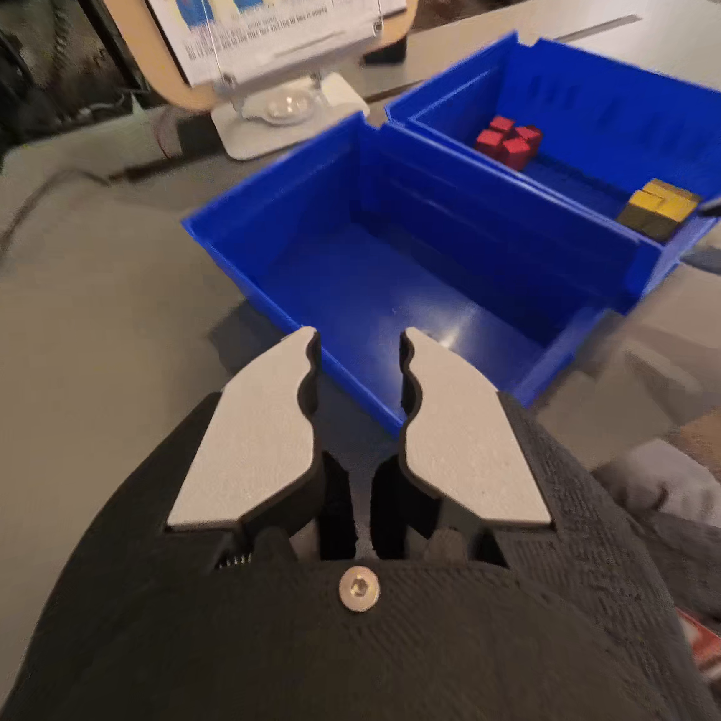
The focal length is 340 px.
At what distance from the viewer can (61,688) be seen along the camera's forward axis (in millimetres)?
44

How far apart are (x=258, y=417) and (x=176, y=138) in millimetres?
624

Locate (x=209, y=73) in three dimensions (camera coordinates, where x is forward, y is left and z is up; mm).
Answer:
(368, 165, 315)

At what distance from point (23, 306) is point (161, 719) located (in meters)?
0.516

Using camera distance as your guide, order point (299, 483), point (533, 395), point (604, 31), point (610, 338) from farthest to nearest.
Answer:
point (604, 31), point (610, 338), point (533, 395), point (299, 483)

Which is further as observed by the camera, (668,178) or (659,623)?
(668,178)

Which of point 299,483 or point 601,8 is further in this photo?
point 601,8

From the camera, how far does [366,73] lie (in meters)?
0.570

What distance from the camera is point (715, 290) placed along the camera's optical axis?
1.058 ft

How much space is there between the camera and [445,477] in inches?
2.76

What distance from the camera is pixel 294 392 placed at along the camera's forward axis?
9.3cm

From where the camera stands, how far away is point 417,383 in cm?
9.7

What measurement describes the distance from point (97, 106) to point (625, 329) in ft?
9.120

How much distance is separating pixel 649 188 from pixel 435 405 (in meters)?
0.436

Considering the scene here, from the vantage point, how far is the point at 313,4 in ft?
1.235

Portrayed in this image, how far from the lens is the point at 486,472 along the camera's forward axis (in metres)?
0.071

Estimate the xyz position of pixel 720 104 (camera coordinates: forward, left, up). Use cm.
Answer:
(30.3, -32.9, 23.4)

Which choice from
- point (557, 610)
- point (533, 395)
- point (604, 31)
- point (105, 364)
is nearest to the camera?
point (557, 610)

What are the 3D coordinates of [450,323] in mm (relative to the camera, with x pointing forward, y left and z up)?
(331, -90, 37)

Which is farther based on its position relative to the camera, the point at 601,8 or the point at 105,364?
the point at 601,8

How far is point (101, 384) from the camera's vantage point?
334mm

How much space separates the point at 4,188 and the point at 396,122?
59.1 cm

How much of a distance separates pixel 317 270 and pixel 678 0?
85.3 cm
